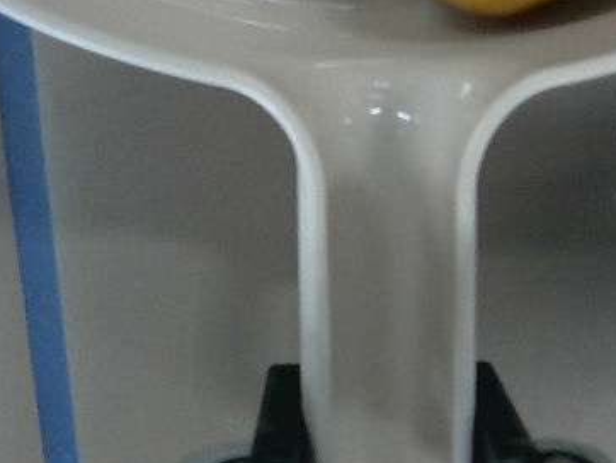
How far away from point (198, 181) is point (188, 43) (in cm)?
7.4

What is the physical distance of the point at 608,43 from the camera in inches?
5.06

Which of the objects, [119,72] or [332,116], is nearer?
[332,116]

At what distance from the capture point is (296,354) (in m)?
0.223

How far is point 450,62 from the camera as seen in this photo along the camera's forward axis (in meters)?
0.130

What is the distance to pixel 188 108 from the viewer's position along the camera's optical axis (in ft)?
0.661

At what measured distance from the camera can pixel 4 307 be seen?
218mm

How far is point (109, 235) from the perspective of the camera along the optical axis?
0.695ft

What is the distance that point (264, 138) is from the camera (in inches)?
8.03

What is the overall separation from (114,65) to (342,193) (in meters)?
0.091

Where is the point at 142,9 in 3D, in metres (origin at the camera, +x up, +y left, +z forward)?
(0.041, 0.031, 0.147)

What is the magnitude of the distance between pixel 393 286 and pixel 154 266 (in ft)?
0.313

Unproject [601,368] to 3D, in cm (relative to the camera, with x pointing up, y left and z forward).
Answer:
(-3.9, -8.3, 22.5)

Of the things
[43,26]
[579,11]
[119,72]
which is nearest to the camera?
[43,26]

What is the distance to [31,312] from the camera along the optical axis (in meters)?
0.218

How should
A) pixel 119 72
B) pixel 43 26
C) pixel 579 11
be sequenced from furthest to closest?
pixel 119 72
pixel 579 11
pixel 43 26

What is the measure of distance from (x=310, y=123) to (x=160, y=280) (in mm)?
98

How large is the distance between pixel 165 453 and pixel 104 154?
0.089m

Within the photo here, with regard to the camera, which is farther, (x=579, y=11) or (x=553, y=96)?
(x=553, y=96)

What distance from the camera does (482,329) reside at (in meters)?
0.220

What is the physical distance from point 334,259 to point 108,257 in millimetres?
98

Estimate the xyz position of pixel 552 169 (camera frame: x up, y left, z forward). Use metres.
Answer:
(0.016, -0.064, 0.206)
